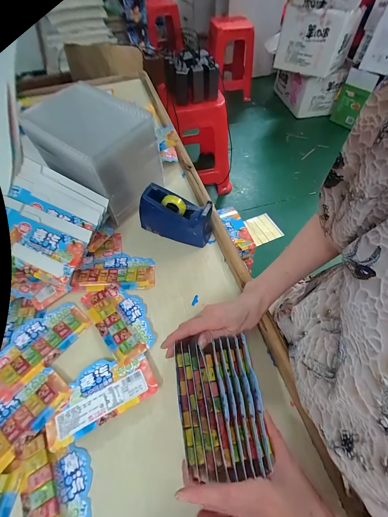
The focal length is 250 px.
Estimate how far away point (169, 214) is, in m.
0.444
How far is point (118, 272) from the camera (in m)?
0.444
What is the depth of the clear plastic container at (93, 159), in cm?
49.3
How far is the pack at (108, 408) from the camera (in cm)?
34.1
